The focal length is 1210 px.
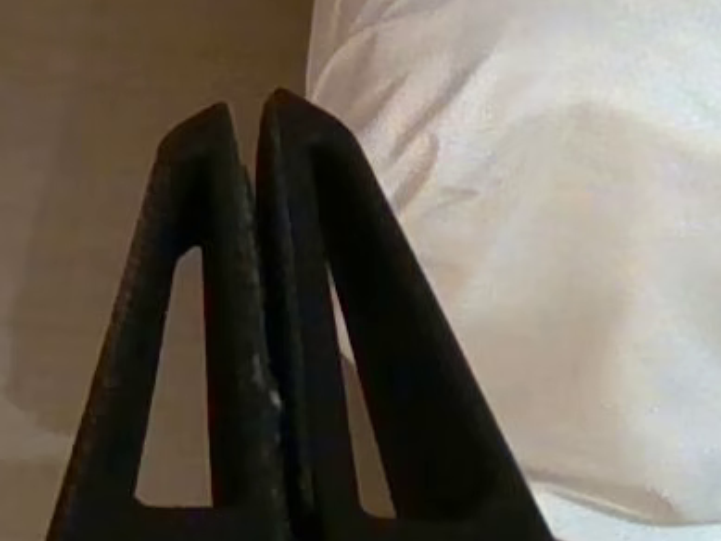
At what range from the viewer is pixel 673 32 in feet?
1.460

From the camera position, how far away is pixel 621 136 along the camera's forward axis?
44.5cm

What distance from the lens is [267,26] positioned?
1.269 meters

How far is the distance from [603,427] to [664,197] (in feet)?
0.372

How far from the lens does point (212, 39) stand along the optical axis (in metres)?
1.248

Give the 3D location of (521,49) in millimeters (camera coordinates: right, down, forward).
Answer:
(55, -79, 441)

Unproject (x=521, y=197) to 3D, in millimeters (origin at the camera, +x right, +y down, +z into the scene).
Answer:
(57, -28, 461)

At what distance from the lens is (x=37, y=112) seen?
115.6 centimetres

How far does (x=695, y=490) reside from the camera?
0.544 metres

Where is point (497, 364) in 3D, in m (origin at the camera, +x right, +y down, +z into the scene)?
(0.054, 0.037, 0.521)

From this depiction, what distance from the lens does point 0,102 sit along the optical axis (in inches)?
45.65

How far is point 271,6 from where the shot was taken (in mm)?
1287

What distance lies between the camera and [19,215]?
1.071 m

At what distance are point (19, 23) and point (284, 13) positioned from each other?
0.283 meters
